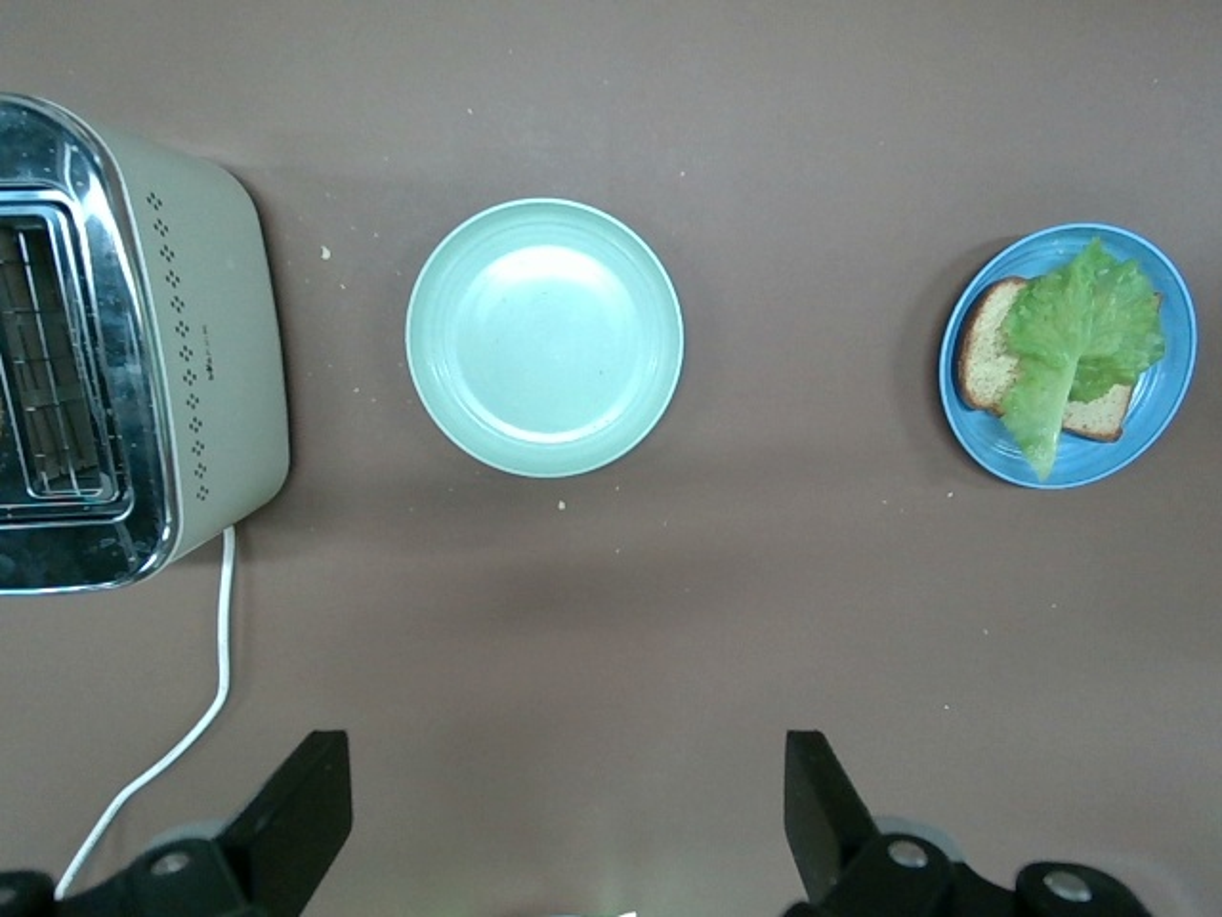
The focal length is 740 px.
Estimate where the bread is relative to the camera in 3D, returning x, y, z in inches with axes x right, y down, z forward. (11.0, -2.9, 21.9)
Find the green lettuce leaf in the camera frame (x right, y down, z forward) and report its coordinates in inches. (13.2, -3.9, 20.7)
Could you estimate the x, y, z coordinates of the toaster relative to the camera? I'd like them in inches, and the axes are x right, y down, z forward. (-9.4, -1.9, 14.6)
